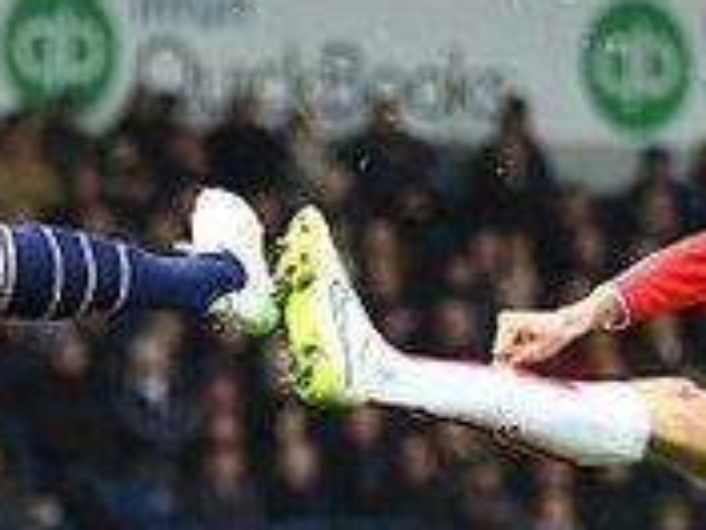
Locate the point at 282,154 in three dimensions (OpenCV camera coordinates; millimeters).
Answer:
(-344, -542, 22892)

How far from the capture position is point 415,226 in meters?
22.6

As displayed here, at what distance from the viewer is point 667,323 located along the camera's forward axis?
22.4m

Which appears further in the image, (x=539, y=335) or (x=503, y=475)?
(x=503, y=475)

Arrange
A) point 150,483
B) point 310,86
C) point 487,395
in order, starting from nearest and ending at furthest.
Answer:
point 487,395, point 150,483, point 310,86

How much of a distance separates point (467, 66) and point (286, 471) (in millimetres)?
4736

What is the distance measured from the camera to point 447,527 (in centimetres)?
2070

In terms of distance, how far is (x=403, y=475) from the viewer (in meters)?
20.9

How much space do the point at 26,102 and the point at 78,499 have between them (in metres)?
4.13

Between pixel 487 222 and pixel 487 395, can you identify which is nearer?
pixel 487 395

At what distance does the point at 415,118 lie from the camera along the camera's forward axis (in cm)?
2421

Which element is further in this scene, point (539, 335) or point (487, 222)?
point (487, 222)

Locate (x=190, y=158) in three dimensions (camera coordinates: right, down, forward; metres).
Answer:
(-0.77, -0.51, 22.24)

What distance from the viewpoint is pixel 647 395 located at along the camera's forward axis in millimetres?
9308

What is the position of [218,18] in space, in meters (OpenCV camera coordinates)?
(-0.70, -1.28, 24.22)

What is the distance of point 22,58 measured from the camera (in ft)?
78.2

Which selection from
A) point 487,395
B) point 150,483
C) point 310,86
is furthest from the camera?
point 310,86

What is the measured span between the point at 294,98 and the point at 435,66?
38.2 inches

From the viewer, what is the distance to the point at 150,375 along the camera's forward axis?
2083 centimetres

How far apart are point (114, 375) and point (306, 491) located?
3.34ft

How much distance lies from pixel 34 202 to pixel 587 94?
4866mm

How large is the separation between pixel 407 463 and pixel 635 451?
38.4 ft

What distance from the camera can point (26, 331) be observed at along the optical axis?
20.6m
